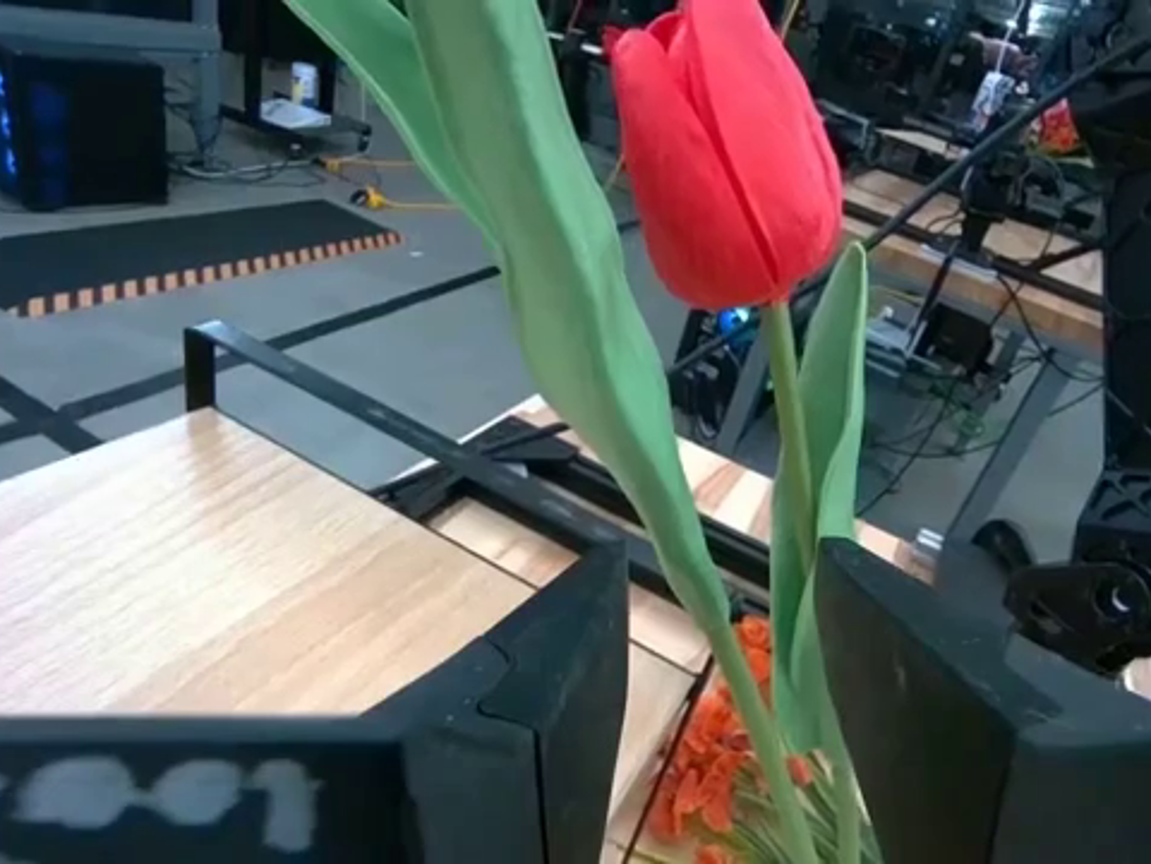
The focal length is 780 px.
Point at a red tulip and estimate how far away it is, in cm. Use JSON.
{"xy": [727, 147], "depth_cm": 10.2}
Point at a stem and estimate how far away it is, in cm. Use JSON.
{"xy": [802, 500], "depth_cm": 13.1}
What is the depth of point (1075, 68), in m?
0.367
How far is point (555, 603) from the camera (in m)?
0.083
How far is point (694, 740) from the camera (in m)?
0.331
